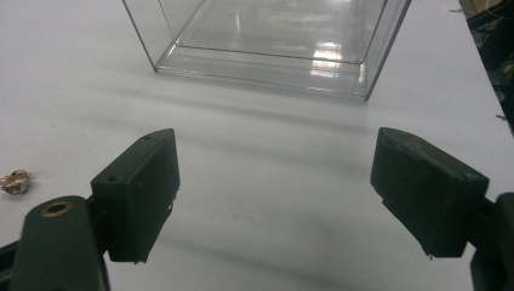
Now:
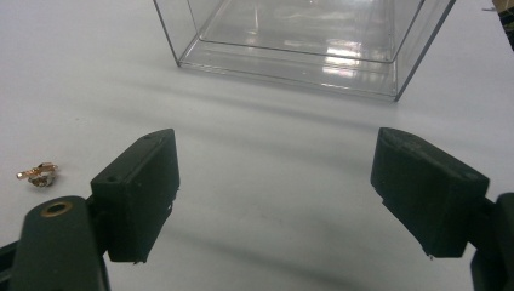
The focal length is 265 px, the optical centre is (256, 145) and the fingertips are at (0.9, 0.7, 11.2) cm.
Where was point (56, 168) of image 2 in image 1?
[31, 175]
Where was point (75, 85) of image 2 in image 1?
[52, 92]
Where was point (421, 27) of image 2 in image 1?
[386, 27]
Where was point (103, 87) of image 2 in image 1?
[80, 94]
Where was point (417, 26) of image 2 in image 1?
[383, 26]
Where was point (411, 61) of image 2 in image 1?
[378, 60]
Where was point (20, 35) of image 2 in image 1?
out of view
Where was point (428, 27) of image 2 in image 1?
[391, 27]
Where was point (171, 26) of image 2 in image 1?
[146, 31]
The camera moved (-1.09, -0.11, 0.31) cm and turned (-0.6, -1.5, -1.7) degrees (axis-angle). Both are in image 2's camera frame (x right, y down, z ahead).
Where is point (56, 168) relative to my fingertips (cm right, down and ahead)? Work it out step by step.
Same point in image 1: (31, 175)
Lens distortion: small
Corrected for the turn = (31, 175) rotated by (0.6, 1.5, 1.7) degrees = (42, 165)
Shift in x = 42 - 56 = -14 px
Pixels from centre = 42 - 256 = -214 px
Depth = (focal length * move right - pixels from centre * move ahead) / shift = (265 * (-1.09) - (-214) * 0.31) / (-14) = (-288.85 - (-66.34)) / (-14) = -222.51 / (-14) = 15.9 cm
Right of the camera: about -12.2 cm
Down from the camera: about 1.4 cm
Offset = (right, down, depth) - fingertips = (-12.2, 1.4, 15.9) - (0.9, 0.7, 11.2) = (-13.1, 0.7, 4.7) cm
Would the fingertips close on that exact spot? no
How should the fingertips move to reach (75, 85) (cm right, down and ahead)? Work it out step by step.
Same point in image 1: (52, 92)
Lens distortion: small, but there's too little parallax to triangulate reliably
Depth by eye: about 19.0 cm
Right of the camera = (x - centre x) * depth / focal length = (75 - 256) * 19.0 / 265 = -13.0 cm
Down from the camera = (y - centre y) * depth / focal length = (85 - 145) * 19.0 / 265 = -4.3 cm
Offset = (right, down, depth) - fingertips = (-13.0, -4.3, 19.0) - (0.9, 0.7, 11.2) = (-13.9, -5.0, 7.8) cm
Would the fingertips close on that exact spot? no
